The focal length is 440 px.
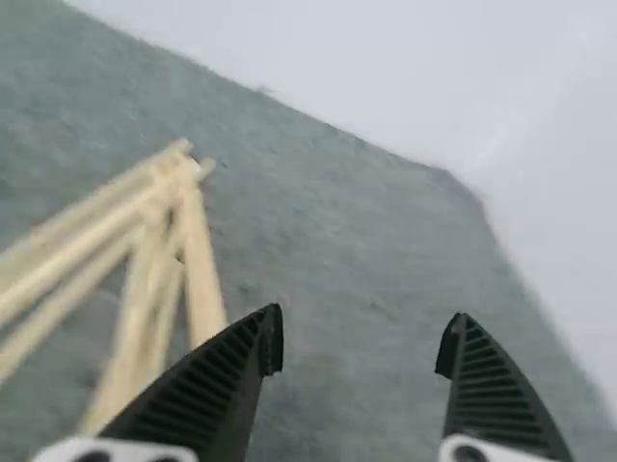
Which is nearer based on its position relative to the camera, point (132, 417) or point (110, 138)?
point (132, 417)

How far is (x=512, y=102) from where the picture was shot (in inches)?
22.10

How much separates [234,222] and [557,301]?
1.137 feet

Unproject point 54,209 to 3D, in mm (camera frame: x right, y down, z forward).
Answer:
(-142, -11, 249)

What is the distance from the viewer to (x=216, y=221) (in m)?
0.302

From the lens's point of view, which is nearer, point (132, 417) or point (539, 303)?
point (132, 417)

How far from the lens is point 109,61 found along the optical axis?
0.363 metres

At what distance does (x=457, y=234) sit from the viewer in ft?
1.516

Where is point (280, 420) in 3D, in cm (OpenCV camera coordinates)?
(-1.3, 9.8, 22.5)

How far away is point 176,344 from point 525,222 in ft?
1.464

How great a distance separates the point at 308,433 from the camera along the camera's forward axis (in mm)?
229

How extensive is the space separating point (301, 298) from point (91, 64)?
24.9cm

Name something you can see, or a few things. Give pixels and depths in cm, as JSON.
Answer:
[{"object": "pale wall", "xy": [386, 67], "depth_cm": 50.4}, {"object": "loose chopsticks", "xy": [146, 250], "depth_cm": 25.8}]

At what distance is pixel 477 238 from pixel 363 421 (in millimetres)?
301

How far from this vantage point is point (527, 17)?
483 mm

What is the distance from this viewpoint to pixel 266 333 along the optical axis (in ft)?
0.389

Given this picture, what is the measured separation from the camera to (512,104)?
0.564 meters

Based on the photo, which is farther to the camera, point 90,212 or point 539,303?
point 539,303
